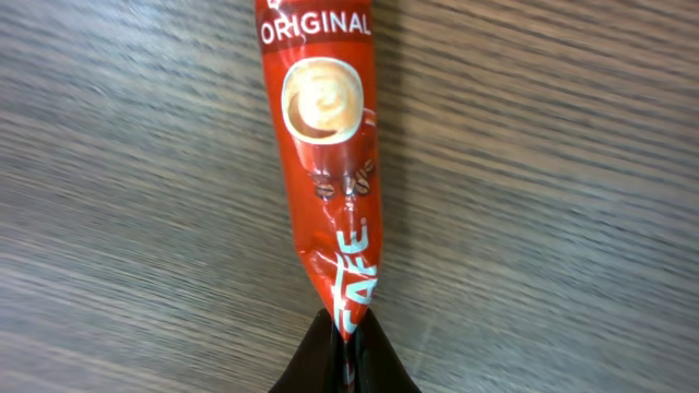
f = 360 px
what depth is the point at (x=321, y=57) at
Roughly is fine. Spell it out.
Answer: seven centimetres
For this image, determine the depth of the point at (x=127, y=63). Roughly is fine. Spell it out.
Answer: nine centimetres
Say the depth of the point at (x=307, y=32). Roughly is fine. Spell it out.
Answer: seven centimetres
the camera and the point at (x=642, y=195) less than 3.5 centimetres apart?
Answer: no
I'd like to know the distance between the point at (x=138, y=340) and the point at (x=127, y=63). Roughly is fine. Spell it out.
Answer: eight centimetres
